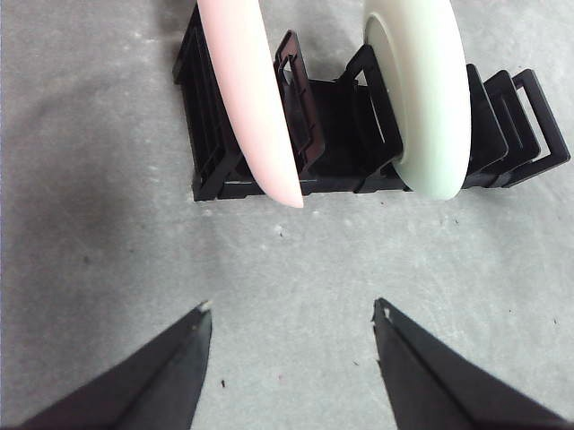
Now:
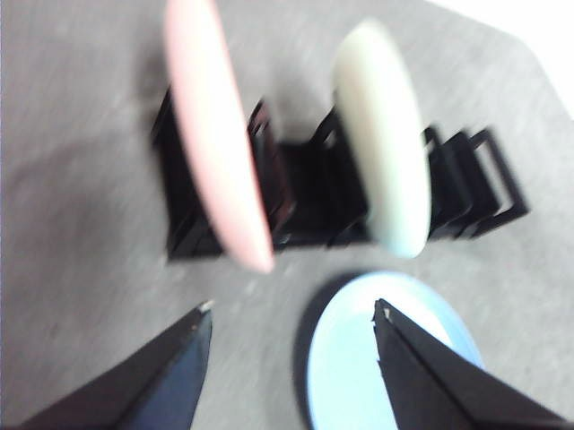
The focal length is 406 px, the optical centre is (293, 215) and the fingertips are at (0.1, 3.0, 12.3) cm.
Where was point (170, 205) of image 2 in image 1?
[196, 142]
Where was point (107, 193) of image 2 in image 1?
[131, 128]
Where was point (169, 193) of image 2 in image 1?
[194, 129]
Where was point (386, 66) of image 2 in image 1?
out of view
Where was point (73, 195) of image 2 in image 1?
[97, 130]
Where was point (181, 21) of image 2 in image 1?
out of view
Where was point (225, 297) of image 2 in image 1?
[253, 235]
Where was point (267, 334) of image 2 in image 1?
[295, 273]
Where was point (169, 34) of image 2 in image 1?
out of view
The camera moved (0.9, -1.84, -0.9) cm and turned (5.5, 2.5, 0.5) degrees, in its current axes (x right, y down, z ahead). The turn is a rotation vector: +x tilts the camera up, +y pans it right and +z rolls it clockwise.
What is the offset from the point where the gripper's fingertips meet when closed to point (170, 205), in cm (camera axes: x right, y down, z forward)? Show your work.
In image 1: (196, 142)
Lens distortion: small
Without the rotation = (196, 142) rotated by (-5.5, -2.5, -0.5) degrees = (178, 182)
Parallax in y = 182 - 205 = -23 px
Pixels from centre = 182 - 215 = -33 px
Depth = (focal length * move down - pixels from centre * move ahead) / parallax = (406 * (-1.84) - (-33) * (-0.9)) / (-23) = (-747.04 - 29.7) / (-23) = -776.74 / (-23) = 33.8 cm
Right of the camera = (x - centre x) * depth / focal length = (170 - 293) * 33.8 / 406 = -10.2 cm
Down from the camera = (y - centre y) * depth / focal length = (205 - 215) * 33.8 / 406 = -0.8 cm
Offset = (right, down, depth) - fingertips = (-10.2, -0.8, 33.8) - (0.1, 3.0, 12.3) = (-10.3, -3.8, 21.5) cm
Between the fingers? no
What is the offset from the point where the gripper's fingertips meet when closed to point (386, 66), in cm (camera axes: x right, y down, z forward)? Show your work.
In image 1: out of view, so can't triangulate
Depth by eye ~ 27.7 cm
Right of the camera ~ 6.2 cm
Down from the camera ~ -10.1 cm
Offset = (right, down, depth) - fingertips = (6.2, -10.1, 27.7) - (0.1, 3.0, 12.3) = (6.1, -13.1, 15.4) cm
Between the fingers? no
